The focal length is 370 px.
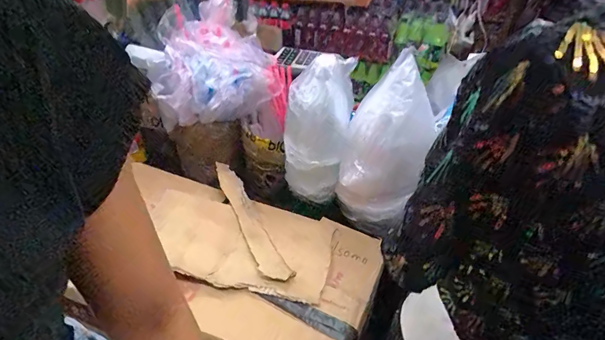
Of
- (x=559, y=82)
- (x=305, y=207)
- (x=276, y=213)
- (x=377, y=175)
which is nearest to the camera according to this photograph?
(x=559, y=82)

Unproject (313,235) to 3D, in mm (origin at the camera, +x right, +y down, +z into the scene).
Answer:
(18, 108, 613)

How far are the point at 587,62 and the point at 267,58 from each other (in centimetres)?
59.7

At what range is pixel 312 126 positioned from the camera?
574 millimetres

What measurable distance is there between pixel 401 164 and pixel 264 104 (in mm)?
302

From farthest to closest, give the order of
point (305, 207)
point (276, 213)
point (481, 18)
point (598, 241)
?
point (481, 18)
point (305, 207)
point (276, 213)
point (598, 241)

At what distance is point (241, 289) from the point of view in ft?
1.720

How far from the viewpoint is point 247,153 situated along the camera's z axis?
2.390 feet

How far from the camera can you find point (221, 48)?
0.693 metres

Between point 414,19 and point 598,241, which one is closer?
point 598,241

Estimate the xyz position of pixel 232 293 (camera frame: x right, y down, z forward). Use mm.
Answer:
(-98, 175, 520)

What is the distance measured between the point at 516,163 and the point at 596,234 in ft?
0.253

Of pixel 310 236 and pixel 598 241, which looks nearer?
pixel 598 241

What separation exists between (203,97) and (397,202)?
37.4 cm

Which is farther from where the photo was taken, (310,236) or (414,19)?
(414,19)

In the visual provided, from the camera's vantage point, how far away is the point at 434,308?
1.377ft

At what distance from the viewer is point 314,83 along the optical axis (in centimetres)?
54.0

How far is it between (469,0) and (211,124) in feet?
5.575

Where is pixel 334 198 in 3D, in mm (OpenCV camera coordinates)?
(59, 53, 673)

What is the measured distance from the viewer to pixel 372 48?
1.783 metres

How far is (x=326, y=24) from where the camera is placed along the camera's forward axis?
1.745 meters

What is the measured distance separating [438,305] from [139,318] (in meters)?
0.312

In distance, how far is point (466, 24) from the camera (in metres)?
1.709
